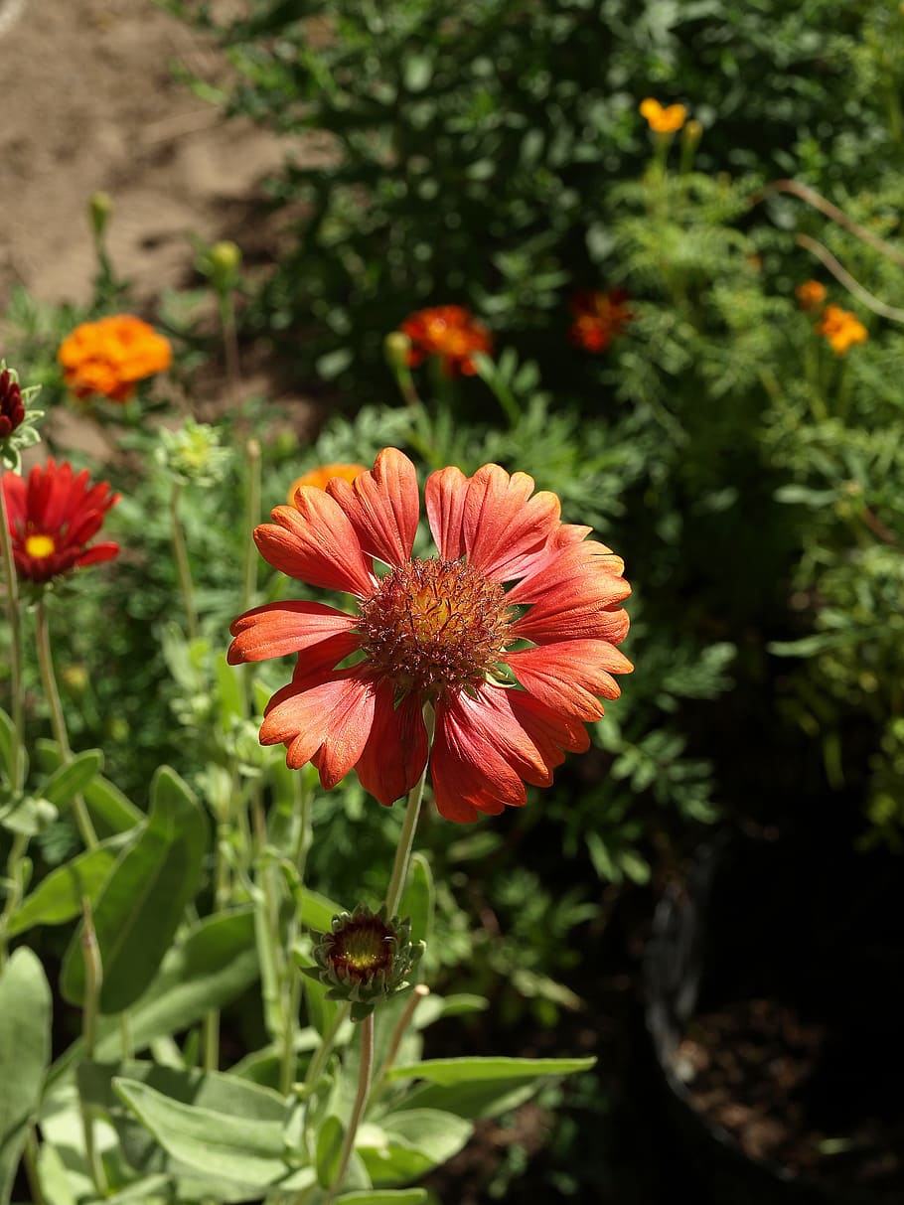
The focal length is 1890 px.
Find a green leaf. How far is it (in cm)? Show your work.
Pixel: (142, 897)
Edge pixels: (101, 1010), (188, 791)
Size in pixels = √((188 − 101)² + (1010 − 791)²) = 236 px
Real size ≈ 5.3 cm
Distance from the camera = focal length × real size ÷ size in pixels = 1890 × 5.3 ÷ 236 = 42.4 cm
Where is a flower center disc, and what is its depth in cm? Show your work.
Pixel: (435, 626)
Edge pixels: (362, 640), (508, 611)
Size in pixels = √((508 − 362)² + (640 − 611)²) = 149 px
Real size ≈ 2.7 cm
Distance from the camera = focal length × real size ÷ size in pixels = 1890 × 2.7 ÷ 149 = 34.2 cm
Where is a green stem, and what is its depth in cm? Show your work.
Pixel: (90, 1037)
Edge pixels: (85, 898), (100, 1194)
Size in pixels = √((100 − 85)² + (1194 − 898)²) = 296 px
Real size ≈ 6.4 cm
Distance from the camera = focal length × real size ÷ size in pixels = 1890 × 6.4 ÷ 296 = 40.9 cm
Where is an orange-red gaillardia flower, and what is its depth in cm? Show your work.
Pixel: (439, 633)
Edge pixels: (243, 615), (631, 666)
Size in pixels = √((631 − 243)² + (666 − 615)²) = 391 px
Real size ≈ 6.9 cm
Distance from the camera = focal length × real size ÷ size in pixels = 1890 × 6.9 ÷ 391 = 33.4 cm
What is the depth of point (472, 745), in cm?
32.1
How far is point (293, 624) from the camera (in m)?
0.327
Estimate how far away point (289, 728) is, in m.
0.313
